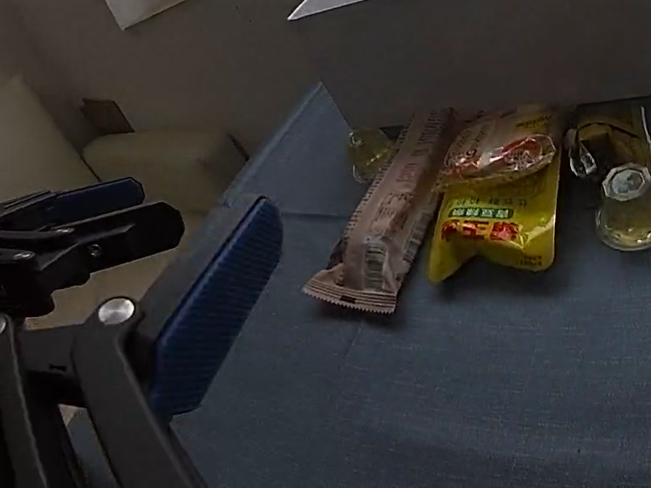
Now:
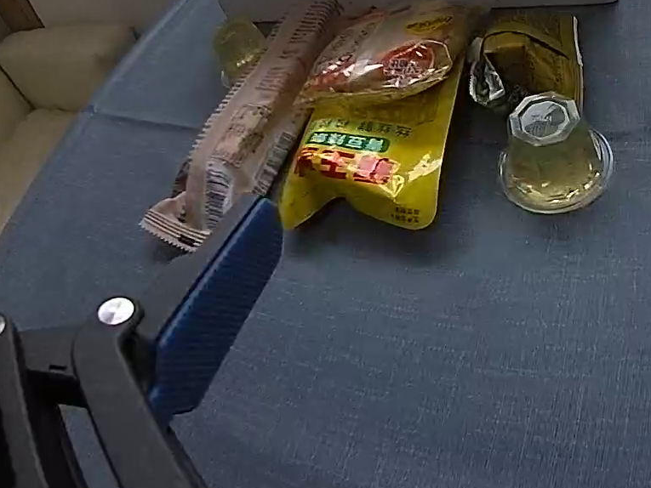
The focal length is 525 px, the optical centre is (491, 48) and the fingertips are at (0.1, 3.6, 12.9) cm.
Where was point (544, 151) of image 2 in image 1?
[629, 205]
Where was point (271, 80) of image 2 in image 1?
[408, 173]
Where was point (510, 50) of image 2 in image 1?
[597, 137]
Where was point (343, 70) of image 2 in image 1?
[472, 162]
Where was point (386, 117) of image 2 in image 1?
[508, 193]
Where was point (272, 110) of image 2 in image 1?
[413, 195]
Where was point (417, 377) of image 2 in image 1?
[547, 373]
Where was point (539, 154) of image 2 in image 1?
[625, 208]
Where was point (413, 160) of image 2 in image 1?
[532, 222]
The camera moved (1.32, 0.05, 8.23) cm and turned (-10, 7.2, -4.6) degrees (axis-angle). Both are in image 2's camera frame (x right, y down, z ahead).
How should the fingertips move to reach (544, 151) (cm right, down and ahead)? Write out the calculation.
Match in image 1: (629, 205)
Lens distortion: too large to triangulate
Depth by eye ≈ 18.6 cm
Right of the camera = (x − centre x) × depth ÷ focal length = (544 − 491) × 18.6 ÷ 525 = 1.9 cm
Down from the camera = (y − centre y) × depth ÷ focal length = (151 − 48) × 18.6 ÷ 525 = 3.6 cm
Offset = (right, down, depth) − fingertips = (1.9, 3.6, 18.6) − (0.1, 3.6, 12.9) = (1.8, 0.0, 5.7) cm
Between the fingers? no
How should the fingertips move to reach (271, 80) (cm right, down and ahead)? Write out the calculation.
Match in image 1: (408, 173)
Lens distortion: too large to triangulate
Depth by eye ≈ 25.8 cm
Right of the camera ≈ -11.6 cm
Down from the camera ≈ 1.6 cm
Offset = (right, down, depth) − fingertips = (-11.6, 1.6, 25.8) − (0.1, 3.6, 12.9) = (-11.7, -2.0, 12.9) cm
Between the fingers? no
